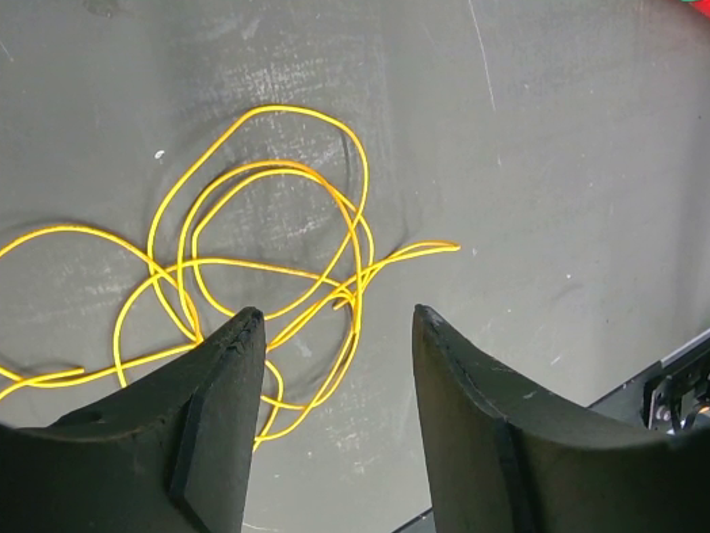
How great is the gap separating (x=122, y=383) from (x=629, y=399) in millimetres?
425

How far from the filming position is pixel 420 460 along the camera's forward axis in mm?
353

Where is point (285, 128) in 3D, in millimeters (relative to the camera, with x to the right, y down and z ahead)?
(-30, -60, 226)

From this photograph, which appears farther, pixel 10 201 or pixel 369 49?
pixel 369 49

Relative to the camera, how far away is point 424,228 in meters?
0.286

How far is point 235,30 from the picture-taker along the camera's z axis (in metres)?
0.202

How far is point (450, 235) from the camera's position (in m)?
0.297

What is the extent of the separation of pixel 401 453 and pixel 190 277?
0.190 meters

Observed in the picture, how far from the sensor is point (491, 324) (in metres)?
0.342

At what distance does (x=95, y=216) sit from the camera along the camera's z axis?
198 millimetres

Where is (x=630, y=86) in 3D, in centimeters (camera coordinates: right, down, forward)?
(17.3, -11.3, 33.3)

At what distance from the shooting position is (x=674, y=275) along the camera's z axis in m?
0.440

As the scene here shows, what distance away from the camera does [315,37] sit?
0.720 feet

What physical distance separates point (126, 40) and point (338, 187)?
0.109 metres

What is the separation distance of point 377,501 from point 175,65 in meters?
0.283

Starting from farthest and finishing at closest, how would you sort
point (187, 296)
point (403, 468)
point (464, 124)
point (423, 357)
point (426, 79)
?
point (403, 468)
point (464, 124)
point (426, 79)
point (187, 296)
point (423, 357)

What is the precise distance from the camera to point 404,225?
27.8cm

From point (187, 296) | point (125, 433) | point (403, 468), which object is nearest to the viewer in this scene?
point (125, 433)

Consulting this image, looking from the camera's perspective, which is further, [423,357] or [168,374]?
[423,357]

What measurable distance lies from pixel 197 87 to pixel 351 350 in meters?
0.155

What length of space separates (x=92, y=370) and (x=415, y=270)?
16.7cm

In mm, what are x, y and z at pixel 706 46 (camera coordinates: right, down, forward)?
(237, -148, 359)
